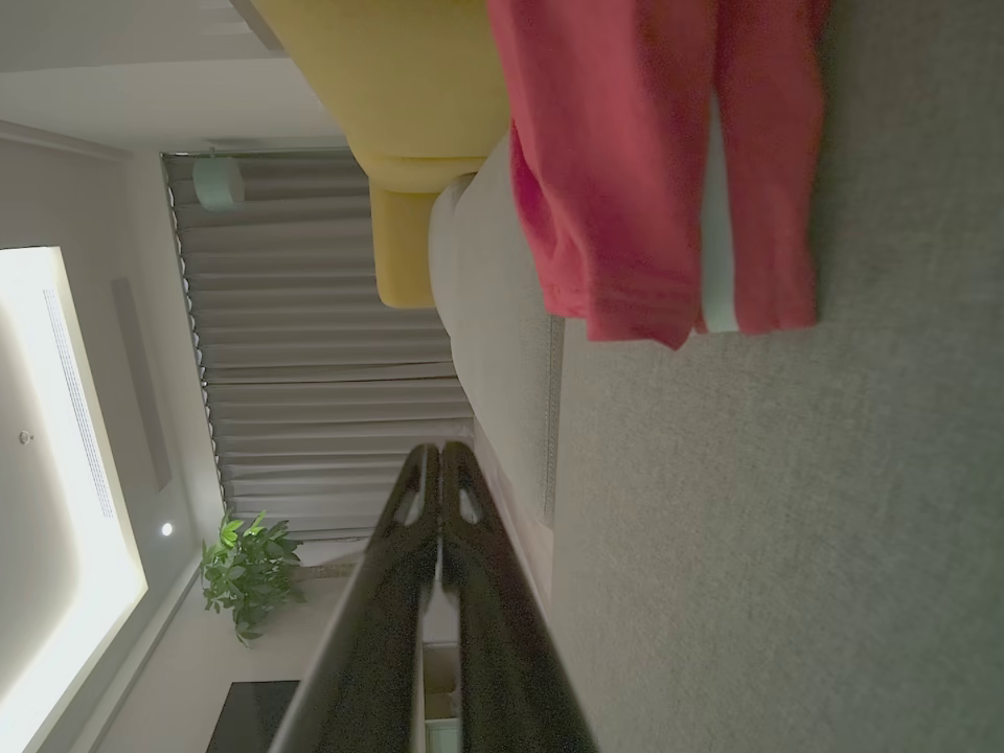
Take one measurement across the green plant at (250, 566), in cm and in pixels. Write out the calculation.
True size: about 72.2 cm
Edge pixels: (248, 524), (255, 637)
Size in the image = sqrt((255 - 248)^2 + (637 - 524)^2) = 113 px
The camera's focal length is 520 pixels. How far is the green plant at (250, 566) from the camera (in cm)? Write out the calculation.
Distance from the camera = focal length * true size / size in the image = 520 * 72.2 / 113 = 332.2 cm
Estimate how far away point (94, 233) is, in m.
2.937
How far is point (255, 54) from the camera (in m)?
1.487
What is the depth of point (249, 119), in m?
2.331
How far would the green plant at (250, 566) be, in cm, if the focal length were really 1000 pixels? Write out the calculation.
Distance from the camera = focal length * true size / size in the image = 1000 * 72.2 / 113 = 638.9 cm
